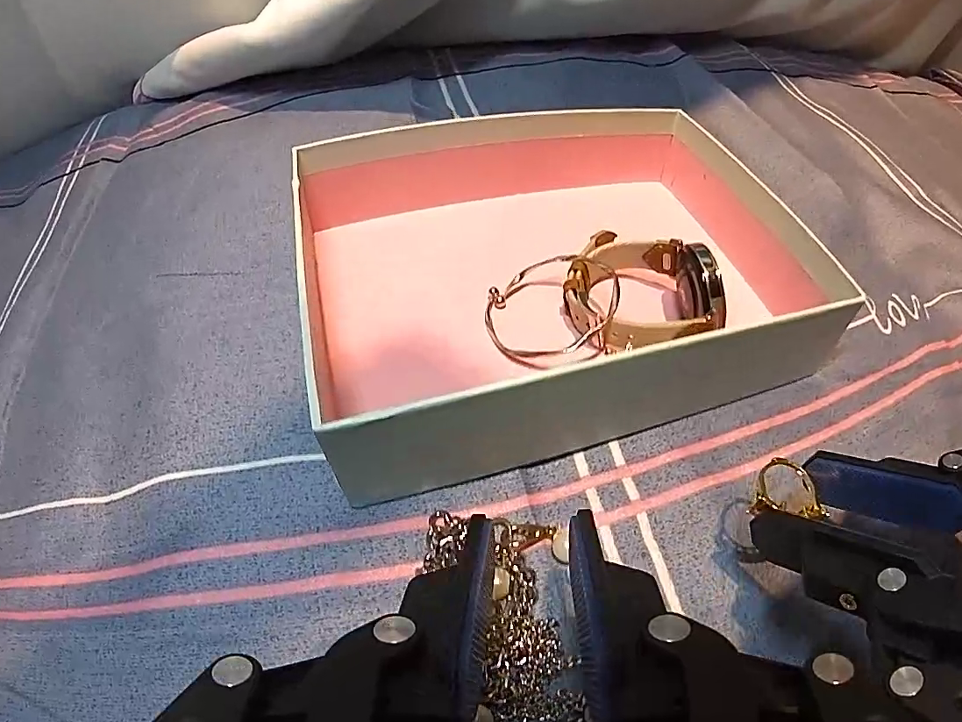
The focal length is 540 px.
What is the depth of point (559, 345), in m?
0.211
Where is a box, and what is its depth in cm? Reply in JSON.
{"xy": [424, 217], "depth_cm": 24.9}
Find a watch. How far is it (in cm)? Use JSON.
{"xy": [692, 264], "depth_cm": 19.6}
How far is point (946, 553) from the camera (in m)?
0.092
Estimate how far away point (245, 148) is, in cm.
28.0
